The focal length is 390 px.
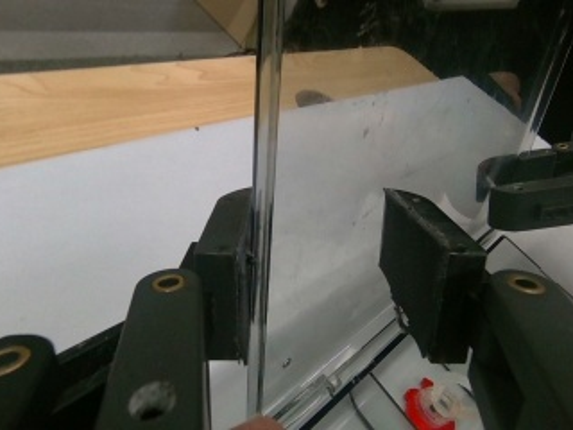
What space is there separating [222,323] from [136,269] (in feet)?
0.36

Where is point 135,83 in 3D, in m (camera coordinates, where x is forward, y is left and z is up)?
(0.293, 0.115, 0.100)

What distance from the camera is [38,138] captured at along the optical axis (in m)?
0.23

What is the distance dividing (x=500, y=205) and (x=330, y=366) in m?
0.12

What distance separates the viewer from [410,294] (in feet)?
0.29

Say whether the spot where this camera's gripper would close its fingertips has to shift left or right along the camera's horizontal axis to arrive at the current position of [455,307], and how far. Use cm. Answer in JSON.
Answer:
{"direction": "right", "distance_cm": 2.5}

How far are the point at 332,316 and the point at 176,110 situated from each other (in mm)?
221

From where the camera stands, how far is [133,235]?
18.6 cm

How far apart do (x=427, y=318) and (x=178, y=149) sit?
0.19 metres

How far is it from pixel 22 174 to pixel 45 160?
1.4 centimetres

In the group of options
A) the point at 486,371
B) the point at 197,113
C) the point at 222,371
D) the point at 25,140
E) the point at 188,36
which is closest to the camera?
the point at 486,371

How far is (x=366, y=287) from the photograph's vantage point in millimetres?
145

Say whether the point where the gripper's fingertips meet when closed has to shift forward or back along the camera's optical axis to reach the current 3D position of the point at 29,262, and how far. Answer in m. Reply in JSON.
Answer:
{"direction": "forward", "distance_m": 0.049}

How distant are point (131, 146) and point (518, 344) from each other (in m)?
0.21

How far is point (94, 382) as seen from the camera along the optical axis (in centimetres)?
6.2

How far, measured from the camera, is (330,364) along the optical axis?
0.13 m

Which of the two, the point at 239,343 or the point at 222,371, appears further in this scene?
the point at 222,371

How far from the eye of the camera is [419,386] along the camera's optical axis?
0.19 m

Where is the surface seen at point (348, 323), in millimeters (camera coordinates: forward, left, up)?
(141, -22, -39)

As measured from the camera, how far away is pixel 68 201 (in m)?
0.19

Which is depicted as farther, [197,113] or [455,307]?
[197,113]

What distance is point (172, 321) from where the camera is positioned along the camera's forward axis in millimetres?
62

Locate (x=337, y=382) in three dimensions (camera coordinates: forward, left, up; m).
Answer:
(0.123, -0.016, -0.053)

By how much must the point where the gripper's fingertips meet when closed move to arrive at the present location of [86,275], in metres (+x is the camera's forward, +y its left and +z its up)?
(0.054, 0.094, -0.024)

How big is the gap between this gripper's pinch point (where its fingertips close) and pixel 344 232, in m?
0.01

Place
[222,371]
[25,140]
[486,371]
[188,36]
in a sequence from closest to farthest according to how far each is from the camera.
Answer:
1. [486,371]
2. [222,371]
3. [25,140]
4. [188,36]

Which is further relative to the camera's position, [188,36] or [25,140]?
[188,36]
